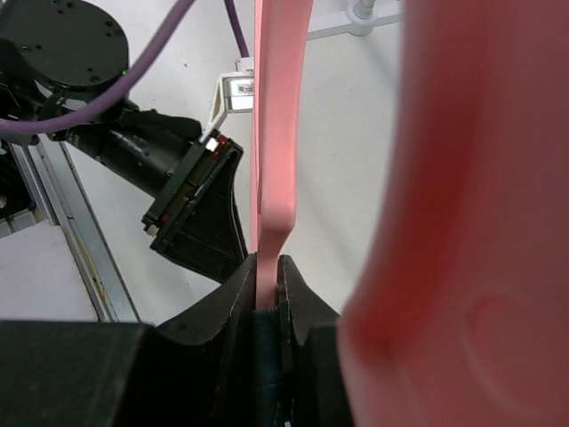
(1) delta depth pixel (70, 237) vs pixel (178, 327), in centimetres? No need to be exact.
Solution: About 39 cm
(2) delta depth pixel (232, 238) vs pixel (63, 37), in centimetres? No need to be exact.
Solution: About 8 cm
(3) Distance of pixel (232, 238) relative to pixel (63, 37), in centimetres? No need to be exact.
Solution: About 17 cm
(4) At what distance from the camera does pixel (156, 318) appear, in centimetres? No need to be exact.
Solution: About 44 cm
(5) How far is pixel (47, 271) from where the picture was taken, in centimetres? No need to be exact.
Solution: About 44 cm
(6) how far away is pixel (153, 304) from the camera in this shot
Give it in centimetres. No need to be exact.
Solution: About 45 cm
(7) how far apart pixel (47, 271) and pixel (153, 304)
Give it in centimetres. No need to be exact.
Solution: About 14 cm
